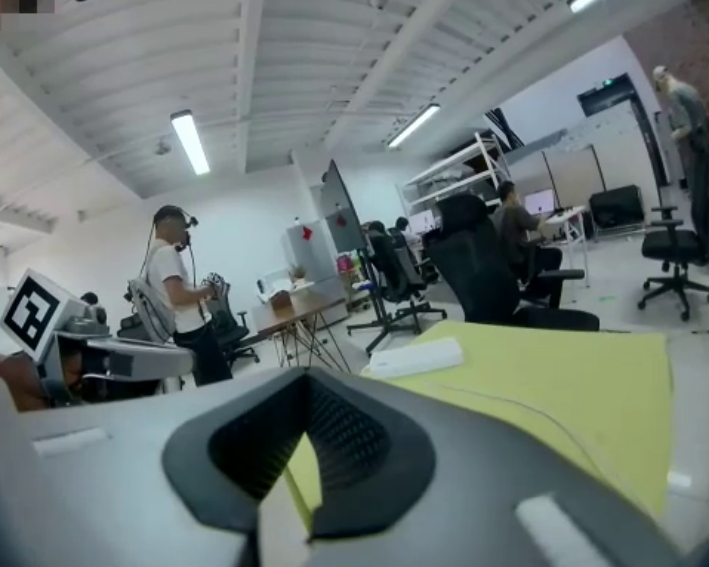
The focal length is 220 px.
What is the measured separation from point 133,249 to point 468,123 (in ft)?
18.89

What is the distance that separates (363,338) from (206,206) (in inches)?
111.56

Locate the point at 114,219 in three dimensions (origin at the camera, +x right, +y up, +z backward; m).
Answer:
(-3.431, 0.838, -2.033)

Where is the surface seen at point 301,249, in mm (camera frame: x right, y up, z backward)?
(-691, 442, -2847)

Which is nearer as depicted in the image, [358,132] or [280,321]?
[280,321]

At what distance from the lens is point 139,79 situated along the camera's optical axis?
793mm

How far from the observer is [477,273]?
41.58 inches

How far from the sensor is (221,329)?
2531 mm

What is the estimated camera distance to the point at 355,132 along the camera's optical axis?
334.4 cm

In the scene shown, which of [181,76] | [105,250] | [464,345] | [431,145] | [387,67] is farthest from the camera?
[431,145]

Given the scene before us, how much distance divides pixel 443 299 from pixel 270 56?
326.0 centimetres

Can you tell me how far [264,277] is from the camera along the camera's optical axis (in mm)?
2355

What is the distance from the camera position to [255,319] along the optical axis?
156.1 centimetres

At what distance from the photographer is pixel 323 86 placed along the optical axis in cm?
197.4

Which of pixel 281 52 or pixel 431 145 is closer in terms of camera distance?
pixel 281 52

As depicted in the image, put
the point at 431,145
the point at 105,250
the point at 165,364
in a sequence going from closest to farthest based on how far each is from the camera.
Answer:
the point at 165,364, the point at 105,250, the point at 431,145

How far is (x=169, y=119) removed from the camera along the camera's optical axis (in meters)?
1.39

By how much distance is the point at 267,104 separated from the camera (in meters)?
1.91

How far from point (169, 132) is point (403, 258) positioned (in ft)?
9.33

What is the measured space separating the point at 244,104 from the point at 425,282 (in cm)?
246.1

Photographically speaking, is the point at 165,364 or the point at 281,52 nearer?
the point at 165,364

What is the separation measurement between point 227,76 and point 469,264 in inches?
93.98

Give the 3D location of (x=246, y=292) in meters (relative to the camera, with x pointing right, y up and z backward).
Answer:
(-1.540, -0.155, -2.991)
